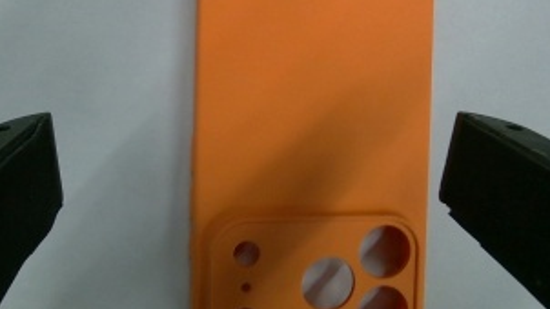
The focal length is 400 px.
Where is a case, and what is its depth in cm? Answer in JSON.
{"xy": [314, 119], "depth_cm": 12.3}
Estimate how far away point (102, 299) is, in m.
0.129
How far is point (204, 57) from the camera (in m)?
0.119
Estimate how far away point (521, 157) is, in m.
0.062
